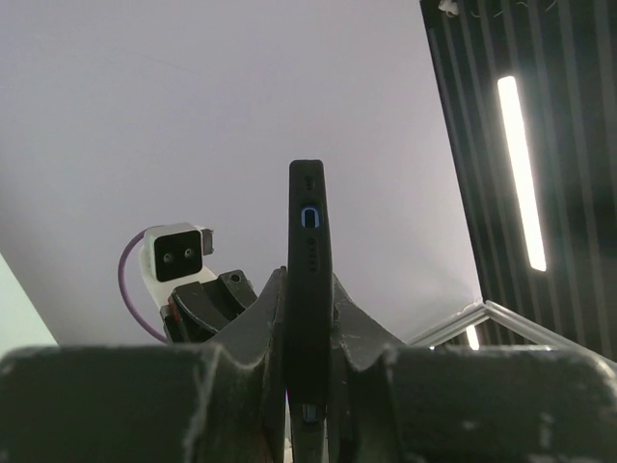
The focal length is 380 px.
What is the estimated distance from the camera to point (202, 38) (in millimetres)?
713

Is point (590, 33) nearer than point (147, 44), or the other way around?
point (147, 44)

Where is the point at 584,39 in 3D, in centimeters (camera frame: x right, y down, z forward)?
(123.0, -88.1, 168.3)

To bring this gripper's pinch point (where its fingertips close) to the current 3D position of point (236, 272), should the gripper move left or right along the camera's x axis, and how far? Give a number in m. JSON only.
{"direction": "left", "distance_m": 0.062}

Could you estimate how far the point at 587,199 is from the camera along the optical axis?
182.9 cm

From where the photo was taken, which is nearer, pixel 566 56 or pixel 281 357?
pixel 281 357

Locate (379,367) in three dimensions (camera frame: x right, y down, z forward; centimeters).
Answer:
(0.7, 1.4, 4.0)

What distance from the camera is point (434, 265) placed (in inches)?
38.10

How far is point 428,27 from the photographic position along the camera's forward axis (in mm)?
2662

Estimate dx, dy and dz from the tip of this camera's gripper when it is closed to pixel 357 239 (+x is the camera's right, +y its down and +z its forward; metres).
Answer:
(0.108, -0.006, 0.739)

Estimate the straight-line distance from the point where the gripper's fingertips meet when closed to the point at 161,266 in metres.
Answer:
0.196

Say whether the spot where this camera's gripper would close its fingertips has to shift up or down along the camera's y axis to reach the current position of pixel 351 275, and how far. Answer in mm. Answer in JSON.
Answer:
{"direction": "down", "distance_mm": 80}

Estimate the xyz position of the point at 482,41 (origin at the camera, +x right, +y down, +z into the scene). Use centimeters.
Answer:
(102.0, -115.0, 222.9)

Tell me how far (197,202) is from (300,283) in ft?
2.326

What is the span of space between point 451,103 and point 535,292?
4.491 feet

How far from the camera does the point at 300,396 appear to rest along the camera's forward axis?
0.097 meters

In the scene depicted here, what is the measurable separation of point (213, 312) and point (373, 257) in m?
0.670

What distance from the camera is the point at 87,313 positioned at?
0.742 metres

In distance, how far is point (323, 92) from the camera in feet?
2.630

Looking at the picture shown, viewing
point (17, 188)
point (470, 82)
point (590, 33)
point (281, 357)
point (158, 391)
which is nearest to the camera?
point (158, 391)

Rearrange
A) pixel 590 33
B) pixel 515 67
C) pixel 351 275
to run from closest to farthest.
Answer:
pixel 351 275, pixel 590 33, pixel 515 67

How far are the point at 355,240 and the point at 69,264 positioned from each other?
1.946 feet

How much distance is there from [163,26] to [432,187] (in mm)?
673

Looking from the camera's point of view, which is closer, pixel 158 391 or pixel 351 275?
pixel 158 391

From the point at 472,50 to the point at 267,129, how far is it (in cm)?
209.9

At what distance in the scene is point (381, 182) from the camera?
0.879 metres

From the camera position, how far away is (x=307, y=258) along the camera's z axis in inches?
4.11
